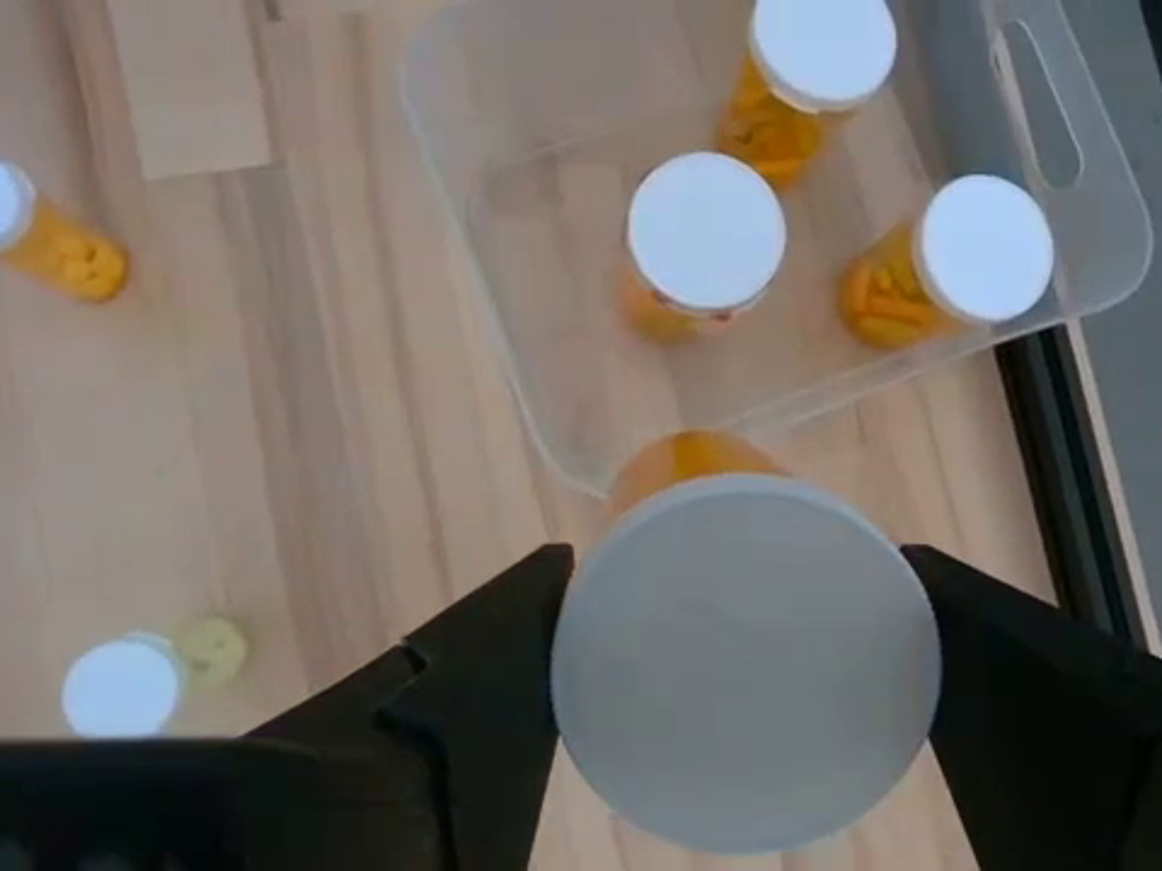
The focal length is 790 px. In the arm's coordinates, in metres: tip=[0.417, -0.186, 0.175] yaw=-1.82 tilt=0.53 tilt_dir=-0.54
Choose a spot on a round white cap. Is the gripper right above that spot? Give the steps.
Round white cap: pixel (749, 642)
Where the gripper would land: (751, 573)
Gap right in the picture ≈ -0.006 m
Gap up in the picture ≈ -0.008 m
Picture right, in the arm's axes = (cos(yaw), sin(yaw)) = (cos(-1.82), sin(-1.82)) = (-0.247, -0.969)
Picture up, in the arm's axes = (-sin(yaw), cos(yaw)) = (0.969, -0.247)
Move = gap right × picture right + gap up × picture up = -0.006 × (-0.247, -0.969) + (-0.008) × (0.969, -0.247) = (-0.006, 0.008) m
New position = tip + move = (0.417, -0.186) + (-0.006, 0.008) = (0.411, -0.178) m
Length of the move = √((-0.006)² + 0.008²) = 0.010 m
Lined up (within 0.02 m)? 0.010 < 0.02, so yes
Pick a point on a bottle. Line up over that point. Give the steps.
Bottle: pixel (952, 277)
Where the gripper would land: (751, 573)
Gap right in the picture ≈ 0.089 m
Gap up in the picture ≈ 0.084 m
Picture right, in the arm's axes = (cos(yaw), sin(yaw)) = (cos(-1.82), sin(-1.82)) = (-0.247, -0.969)
Picture up, in the arm's axes = (-sin(yaw), cos(yaw)) = (0.969, -0.247)
Move = gap right × picture right + gap up × picture up = 0.089 × (-0.247, -0.969) + 0.084 × (0.969, -0.247) = (0.059, -0.107) m
New position = tip + move = (0.417, -0.186) + (0.059, -0.107) = (0.476, -0.293) m
Length of the move = √(0.059² + (-0.107)²) = 0.122 m
Lined up before the move (within 0.02 m)? 0.122 ≥ 0.02, so no
